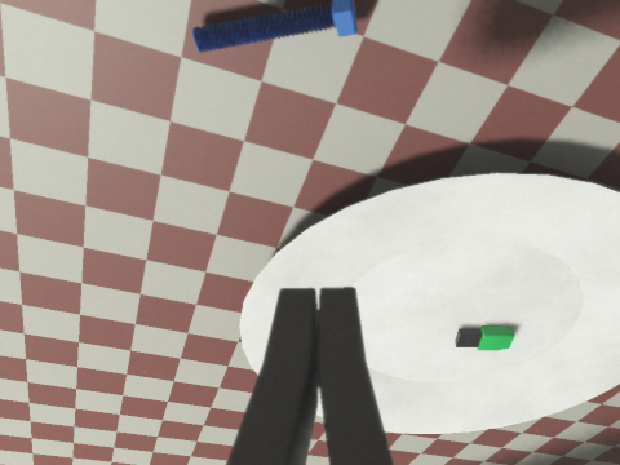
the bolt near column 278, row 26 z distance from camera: 17.6 centimeters
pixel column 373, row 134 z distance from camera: 21.5 centimeters
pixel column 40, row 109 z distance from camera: 21.2 centimeters
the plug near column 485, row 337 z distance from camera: 29.4 centimeters
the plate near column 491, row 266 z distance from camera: 26.3 centimeters
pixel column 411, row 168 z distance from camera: 22.6 centimeters
